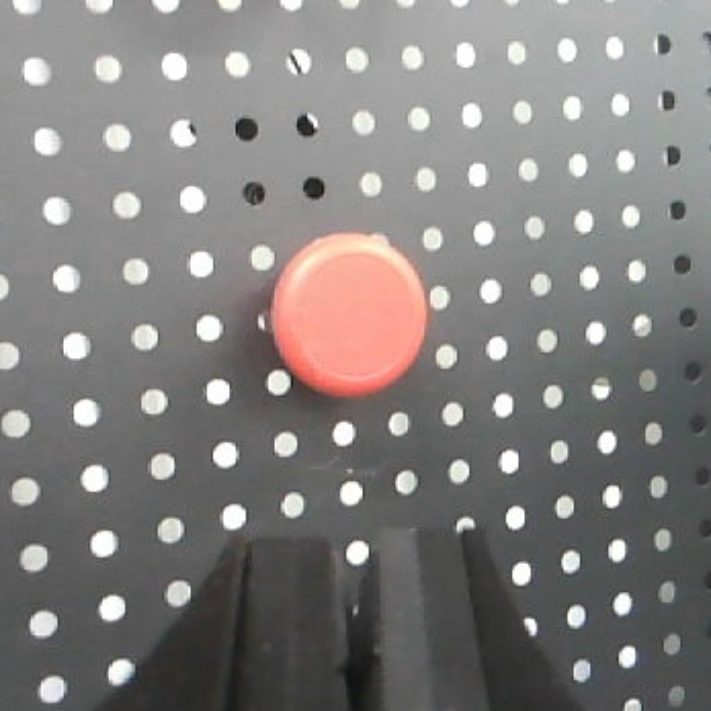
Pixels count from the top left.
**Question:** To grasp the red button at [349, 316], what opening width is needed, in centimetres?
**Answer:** ~4 cm.

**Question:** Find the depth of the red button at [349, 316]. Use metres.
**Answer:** ~0.24 m.

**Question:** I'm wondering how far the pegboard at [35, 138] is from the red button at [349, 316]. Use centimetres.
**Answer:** ~8 cm.

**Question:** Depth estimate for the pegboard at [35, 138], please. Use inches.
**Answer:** ~9 in.

